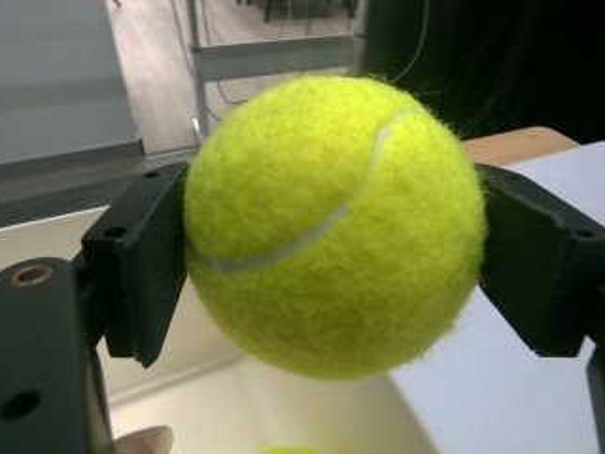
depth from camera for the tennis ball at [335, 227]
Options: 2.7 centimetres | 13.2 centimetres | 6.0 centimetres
6.0 centimetres
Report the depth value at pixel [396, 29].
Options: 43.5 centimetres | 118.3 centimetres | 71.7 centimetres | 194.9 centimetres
194.9 centimetres
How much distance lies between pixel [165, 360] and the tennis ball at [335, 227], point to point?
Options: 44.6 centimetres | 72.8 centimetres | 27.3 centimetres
27.3 centimetres
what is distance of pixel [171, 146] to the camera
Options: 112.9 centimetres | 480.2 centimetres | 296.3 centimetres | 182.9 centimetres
182.9 centimetres
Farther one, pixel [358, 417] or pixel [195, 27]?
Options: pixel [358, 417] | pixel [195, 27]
pixel [195, 27]
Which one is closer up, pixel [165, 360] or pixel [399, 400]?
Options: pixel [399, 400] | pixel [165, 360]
pixel [399, 400]
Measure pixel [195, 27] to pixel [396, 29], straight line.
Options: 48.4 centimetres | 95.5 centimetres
95.5 centimetres
